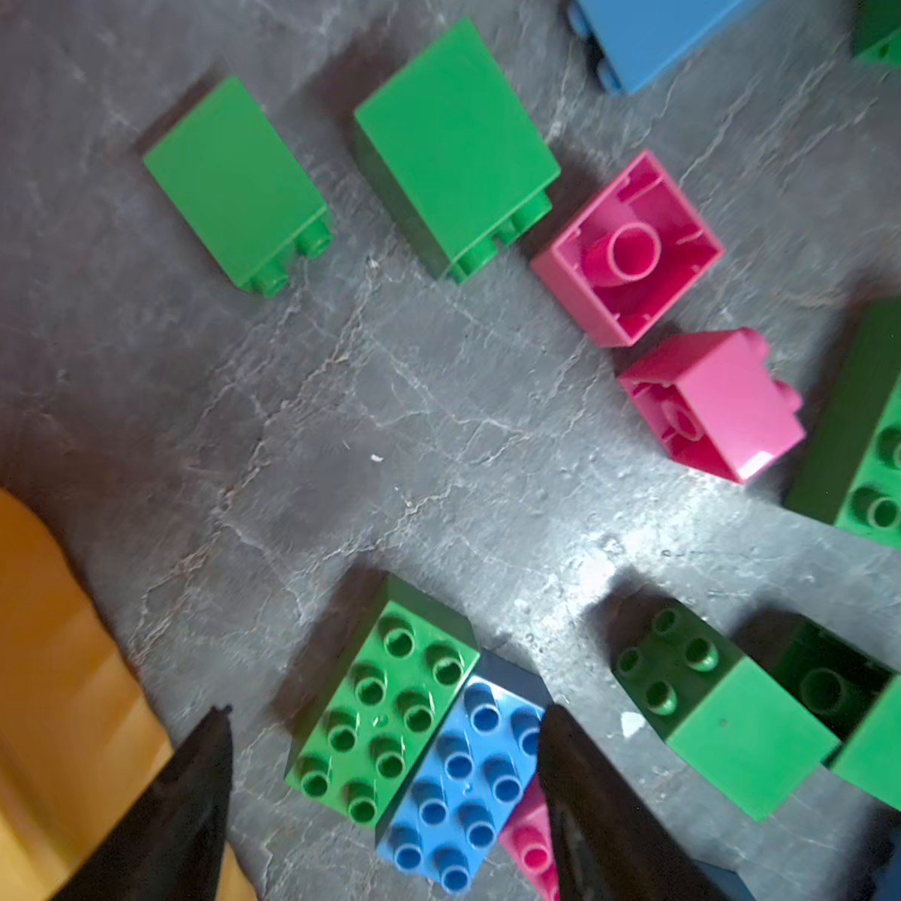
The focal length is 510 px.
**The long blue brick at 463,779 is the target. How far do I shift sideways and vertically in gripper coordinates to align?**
To line the gripper up with the long blue brick at 463,779 in its own frame, it should move 2.4 cm to the right and 6.2 cm down.

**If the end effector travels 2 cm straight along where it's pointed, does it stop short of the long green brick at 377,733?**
Yes.

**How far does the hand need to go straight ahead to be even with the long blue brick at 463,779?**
3.1 cm more.

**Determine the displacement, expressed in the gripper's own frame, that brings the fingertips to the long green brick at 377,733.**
It's 0.1 cm to the left, 5.3 cm down and 3.9 cm forward in the gripper's frame.

